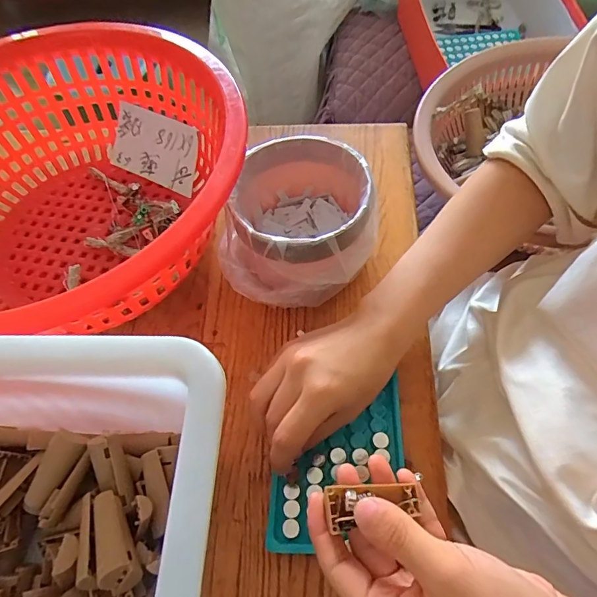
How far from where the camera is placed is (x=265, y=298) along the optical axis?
37.1 centimetres

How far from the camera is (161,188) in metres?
0.460

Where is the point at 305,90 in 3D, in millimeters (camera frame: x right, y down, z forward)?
(13, -394, 829)

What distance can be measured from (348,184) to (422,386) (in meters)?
0.183

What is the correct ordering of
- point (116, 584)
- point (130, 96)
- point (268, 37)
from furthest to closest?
point (268, 37) > point (130, 96) > point (116, 584)

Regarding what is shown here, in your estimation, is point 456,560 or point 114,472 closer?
point 456,560

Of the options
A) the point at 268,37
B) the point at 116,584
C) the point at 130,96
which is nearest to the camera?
the point at 116,584

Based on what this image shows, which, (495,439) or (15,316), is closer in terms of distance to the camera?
(15,316)

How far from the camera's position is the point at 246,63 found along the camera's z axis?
0.786 meters

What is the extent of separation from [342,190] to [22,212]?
1.080ft

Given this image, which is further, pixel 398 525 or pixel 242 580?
pixel 242 580

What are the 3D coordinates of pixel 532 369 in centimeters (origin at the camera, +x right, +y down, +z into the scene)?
(15.9, 4.8, 29.8)

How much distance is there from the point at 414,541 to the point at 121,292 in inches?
8.26

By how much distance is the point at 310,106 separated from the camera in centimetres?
86.4

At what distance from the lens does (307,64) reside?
2.583 ft

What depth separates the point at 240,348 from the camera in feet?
1.212

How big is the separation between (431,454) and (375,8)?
2.483 feet

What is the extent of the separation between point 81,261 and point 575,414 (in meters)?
0.417

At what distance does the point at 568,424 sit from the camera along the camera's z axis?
0.883 ft

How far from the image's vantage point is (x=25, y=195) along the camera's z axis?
18.23 inches

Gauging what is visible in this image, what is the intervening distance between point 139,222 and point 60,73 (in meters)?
0.176

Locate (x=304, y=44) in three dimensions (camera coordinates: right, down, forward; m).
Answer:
(0.011, -0.436, 0.750)

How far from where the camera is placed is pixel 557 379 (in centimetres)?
28.4
